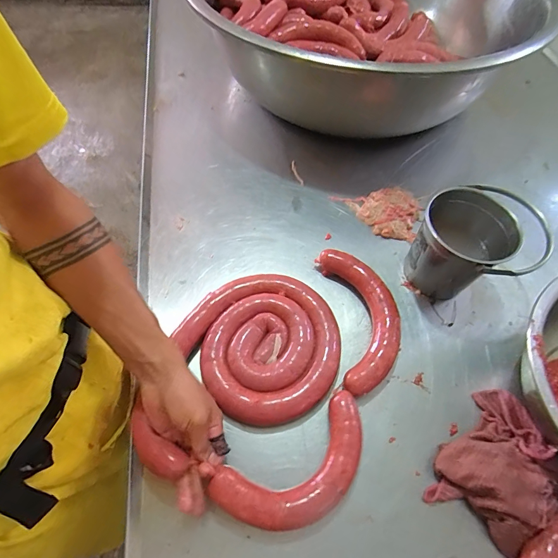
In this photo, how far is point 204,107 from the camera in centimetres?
85.4

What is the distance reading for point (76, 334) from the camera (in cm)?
41.9

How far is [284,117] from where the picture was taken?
820 millimetres

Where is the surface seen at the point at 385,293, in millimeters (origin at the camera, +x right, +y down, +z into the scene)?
(167, 22, 566)

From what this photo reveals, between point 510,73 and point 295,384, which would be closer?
point 295,384

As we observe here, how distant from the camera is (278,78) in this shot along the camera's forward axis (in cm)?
72.1

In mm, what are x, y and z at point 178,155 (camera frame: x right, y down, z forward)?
(-212, -259, 759)

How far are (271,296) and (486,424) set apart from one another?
349 mm

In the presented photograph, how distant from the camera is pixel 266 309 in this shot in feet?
1.79

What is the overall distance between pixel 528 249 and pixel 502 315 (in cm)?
11.1

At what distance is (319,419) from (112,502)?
0.34 m

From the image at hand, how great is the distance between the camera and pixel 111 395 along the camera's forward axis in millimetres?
443

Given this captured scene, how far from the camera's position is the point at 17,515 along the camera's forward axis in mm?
348

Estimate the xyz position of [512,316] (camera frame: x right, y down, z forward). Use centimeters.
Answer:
(38.0, 6.1, 58.6)

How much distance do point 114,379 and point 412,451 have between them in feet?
1.30

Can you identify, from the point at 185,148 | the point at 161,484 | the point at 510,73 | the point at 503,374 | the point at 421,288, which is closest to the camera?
the point at 161,484

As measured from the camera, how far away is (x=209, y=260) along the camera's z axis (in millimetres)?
625

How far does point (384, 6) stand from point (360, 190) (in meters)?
0.57

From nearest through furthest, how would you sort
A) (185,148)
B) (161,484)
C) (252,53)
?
(161,484), (252,53), (185,148)

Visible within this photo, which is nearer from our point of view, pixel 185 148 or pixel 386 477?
pixel 386 477

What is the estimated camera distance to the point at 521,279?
0.62m

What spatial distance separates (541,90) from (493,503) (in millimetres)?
997

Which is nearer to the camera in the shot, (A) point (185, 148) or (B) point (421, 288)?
(B) point (421, 288)
